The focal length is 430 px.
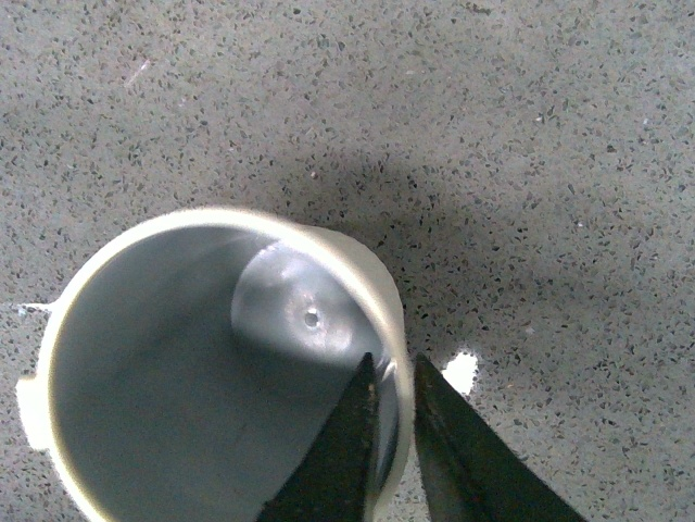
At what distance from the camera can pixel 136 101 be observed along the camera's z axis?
19.0 cm

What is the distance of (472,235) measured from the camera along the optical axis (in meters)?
0.176

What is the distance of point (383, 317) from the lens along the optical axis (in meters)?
0.083

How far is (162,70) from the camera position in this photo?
0.618ft

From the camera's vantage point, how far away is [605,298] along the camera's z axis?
0.563 feet

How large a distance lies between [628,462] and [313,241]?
17.2 cm

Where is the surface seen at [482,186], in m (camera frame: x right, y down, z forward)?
(0.055, -0.032, 0.175)

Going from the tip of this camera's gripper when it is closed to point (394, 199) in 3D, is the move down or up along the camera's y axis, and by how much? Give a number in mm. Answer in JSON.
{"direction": "up", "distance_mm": 50}

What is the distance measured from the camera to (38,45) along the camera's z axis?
0.641 feet

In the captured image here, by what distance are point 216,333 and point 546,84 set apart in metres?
0.162

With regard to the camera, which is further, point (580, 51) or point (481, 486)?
point (580, 51)

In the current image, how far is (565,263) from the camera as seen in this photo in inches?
6.80

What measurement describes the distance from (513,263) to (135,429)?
0.144 meters

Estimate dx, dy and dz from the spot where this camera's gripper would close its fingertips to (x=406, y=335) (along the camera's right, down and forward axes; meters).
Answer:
(0.017, 0.006, 0.081)

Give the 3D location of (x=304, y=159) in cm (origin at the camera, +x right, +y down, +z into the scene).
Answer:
(-1.8, -4.5, 18.3)

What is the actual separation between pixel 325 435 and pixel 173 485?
0.198ft

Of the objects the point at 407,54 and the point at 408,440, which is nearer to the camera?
the point at 408,440

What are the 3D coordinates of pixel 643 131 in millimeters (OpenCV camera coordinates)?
(115, -53, 167)

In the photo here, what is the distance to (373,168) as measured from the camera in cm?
18.0

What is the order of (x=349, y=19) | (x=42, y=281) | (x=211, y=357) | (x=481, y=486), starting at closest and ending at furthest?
(x=481, y=486) → (x=211, y=357) → (x=349, y=19) → (x=42, y=281)

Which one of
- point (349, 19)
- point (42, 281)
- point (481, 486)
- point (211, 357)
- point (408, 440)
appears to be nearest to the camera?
point (481, 486)

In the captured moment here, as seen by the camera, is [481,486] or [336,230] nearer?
[481,486]

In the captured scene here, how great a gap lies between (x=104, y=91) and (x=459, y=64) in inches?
6.12

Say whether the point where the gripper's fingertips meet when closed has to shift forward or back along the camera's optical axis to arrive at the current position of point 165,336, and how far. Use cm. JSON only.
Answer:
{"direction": "forward", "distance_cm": 3.4}

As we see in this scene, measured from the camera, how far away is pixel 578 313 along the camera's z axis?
17.3 cm

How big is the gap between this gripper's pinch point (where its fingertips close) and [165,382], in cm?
7.0

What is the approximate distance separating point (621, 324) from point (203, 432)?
0.527ft
